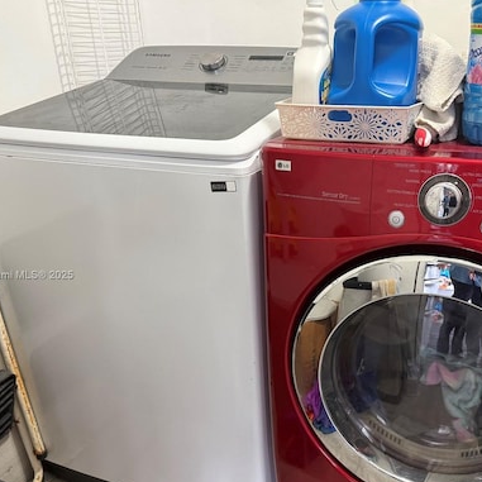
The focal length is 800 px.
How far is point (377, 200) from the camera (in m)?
1.365
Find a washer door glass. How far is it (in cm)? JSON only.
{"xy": [443, 382], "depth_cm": 158.4}
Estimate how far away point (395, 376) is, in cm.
159.8
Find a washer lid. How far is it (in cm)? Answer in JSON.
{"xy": [162, 105], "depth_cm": 173.7}
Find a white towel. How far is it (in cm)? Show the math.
Pixel: (439, 87)
Opposite edges: (438, 36), (440, 139)
Apparent span = sqrt((440 - 438)**2 + (139 - 36)**2) = 103 px
Real span ~ 18.8 cm
Depth = focal length * real span / apparent span = 800 * 18.8 / 103 = 146.0 cm
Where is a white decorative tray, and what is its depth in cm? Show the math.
Pixel: (347, 123)
Opposite edges: (280, 120), (414, 124)
Apparent span = sqrt((414 - 280)**2 + (124 - 120)**2) = 134 px
Real span ~ 23.8 cm
Depth = focal length * real span / apparent span = 800 * 23.8 / 134 = 142.1 cm
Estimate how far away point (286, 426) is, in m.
1.613
